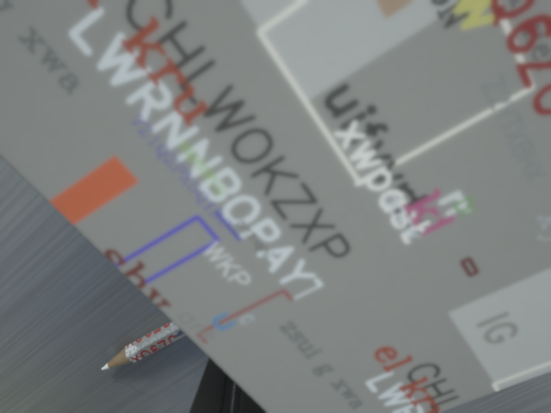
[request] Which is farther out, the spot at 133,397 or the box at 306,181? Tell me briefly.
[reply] Probably the spot at 133,397.
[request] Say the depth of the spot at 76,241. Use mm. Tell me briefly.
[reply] 150 millimeters, roughly.
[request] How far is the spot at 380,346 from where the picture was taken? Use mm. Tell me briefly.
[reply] Depth: 62 millimeters.
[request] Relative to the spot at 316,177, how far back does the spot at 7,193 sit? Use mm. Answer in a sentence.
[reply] Depth difference is 92 millimeters.
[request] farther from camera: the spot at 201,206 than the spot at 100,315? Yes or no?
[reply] no
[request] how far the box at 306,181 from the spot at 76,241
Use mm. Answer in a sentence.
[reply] I'd say 119 millimeters.
